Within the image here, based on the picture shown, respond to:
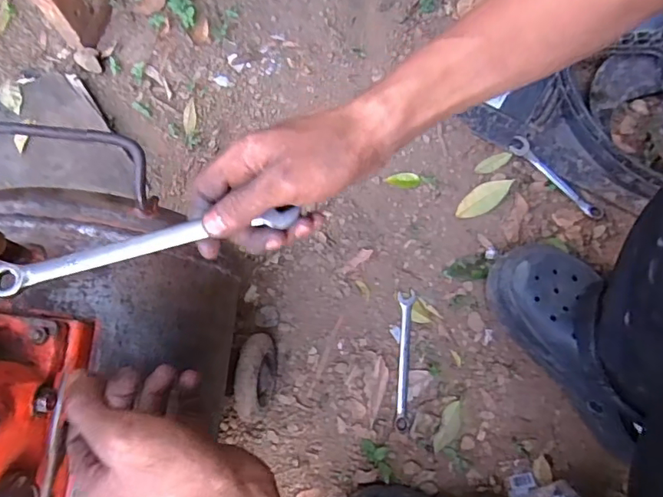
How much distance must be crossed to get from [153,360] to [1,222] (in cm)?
14.4

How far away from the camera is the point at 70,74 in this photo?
69.0 cm

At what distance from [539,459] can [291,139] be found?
0.498m

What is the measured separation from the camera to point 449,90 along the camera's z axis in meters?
0.323

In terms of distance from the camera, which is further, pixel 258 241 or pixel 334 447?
pixel 334 447

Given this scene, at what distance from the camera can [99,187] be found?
2.219ft

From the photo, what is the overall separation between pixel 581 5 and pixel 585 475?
1.661 ft

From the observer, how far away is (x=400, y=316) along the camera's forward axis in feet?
2.105

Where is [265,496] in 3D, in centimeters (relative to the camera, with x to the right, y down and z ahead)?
(-3.3, 12.4, 26.0)

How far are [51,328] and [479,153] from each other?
55.1 centimetres

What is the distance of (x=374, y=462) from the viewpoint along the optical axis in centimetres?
58.9

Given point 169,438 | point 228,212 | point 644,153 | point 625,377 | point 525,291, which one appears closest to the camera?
point 169,438

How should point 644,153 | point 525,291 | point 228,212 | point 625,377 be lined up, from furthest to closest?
point 644,153 → point 525,291 → point 625,377 → point 228,212

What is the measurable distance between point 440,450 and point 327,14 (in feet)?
1.937

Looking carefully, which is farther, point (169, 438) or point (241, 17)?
point (241, 17)

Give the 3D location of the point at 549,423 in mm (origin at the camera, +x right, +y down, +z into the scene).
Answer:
(251, 202, 609)

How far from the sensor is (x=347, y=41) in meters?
0.715

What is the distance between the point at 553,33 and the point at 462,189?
0.358 meters

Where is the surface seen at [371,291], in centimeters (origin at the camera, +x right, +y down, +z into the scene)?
(4.9, 5.4, 64.8)

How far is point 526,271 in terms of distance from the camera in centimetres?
58.1

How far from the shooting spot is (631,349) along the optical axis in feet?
1.629

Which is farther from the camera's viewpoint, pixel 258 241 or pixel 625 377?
pixel 625 377

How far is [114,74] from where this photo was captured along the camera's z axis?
2.328ft
